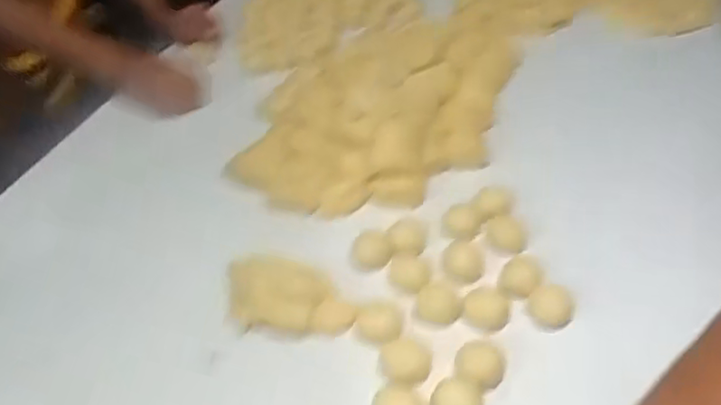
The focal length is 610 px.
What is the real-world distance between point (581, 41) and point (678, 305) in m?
0.643

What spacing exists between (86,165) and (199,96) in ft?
0.801

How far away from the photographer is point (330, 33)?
1.205 metres

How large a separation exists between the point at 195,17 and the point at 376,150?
52.5 centimetres

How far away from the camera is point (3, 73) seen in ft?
3.245

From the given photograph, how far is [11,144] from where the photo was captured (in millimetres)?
1029

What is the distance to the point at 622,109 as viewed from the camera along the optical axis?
1210 millimetres

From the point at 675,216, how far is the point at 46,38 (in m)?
1.257

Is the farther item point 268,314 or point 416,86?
point 416,86

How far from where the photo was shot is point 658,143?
1267 millimetres

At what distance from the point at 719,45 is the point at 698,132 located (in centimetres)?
17.6

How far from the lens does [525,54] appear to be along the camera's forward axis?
111.2 centimetres

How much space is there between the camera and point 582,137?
1.210 meters

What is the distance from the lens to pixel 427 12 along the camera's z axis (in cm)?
123.9

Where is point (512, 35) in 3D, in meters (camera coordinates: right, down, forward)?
(0.289, -0.317, 1.161)

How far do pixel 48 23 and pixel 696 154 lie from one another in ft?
4.072

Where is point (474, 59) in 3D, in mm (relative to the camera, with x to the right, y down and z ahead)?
(195, -244, 1040)

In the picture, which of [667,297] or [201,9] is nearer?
[201,9]

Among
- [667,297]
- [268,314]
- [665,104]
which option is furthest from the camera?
[667,297]

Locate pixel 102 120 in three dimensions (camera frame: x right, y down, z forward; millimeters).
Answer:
(-363, -115, 859)

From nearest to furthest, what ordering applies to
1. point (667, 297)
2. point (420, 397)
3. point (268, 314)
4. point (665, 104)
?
1. point (420, 397)
2. point (268, 314)
3. point (665, 104)
4. point (667, 297)

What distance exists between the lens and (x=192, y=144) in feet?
2.888

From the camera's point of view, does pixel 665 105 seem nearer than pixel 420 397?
No
